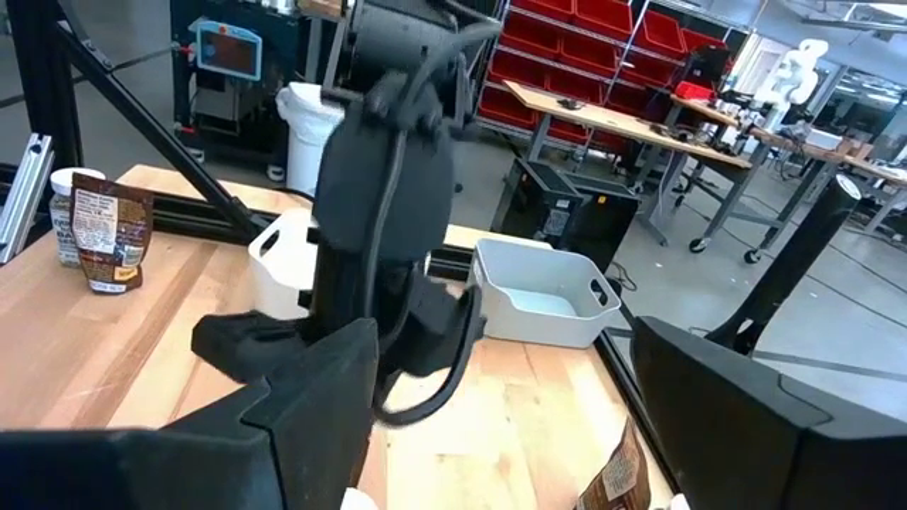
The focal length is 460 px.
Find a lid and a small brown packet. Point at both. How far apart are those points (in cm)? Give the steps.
Lid: pixel (61, 177), depth ≈ 47.1 cm
Small brown packet: pixel (111, 207), depth ≈ 46.9 cm
Gap across the image ≈ 6.2 cm
Depth gap = 47.1 − 46.9 = 0.2 cm
Total distance = √(gap across the image² + depth gap²) = √(6.2² + 0.2²) = 6.2 cm
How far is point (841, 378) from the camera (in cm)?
260.2
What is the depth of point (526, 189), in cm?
243.2
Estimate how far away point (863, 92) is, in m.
4.646
